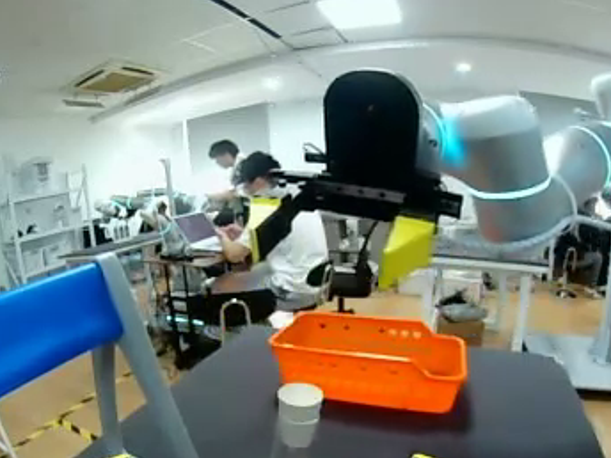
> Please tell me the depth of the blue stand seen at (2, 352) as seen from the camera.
0.6 feet.
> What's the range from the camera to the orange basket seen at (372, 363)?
1.6 feet.
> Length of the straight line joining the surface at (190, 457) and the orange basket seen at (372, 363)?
0.9 feet.
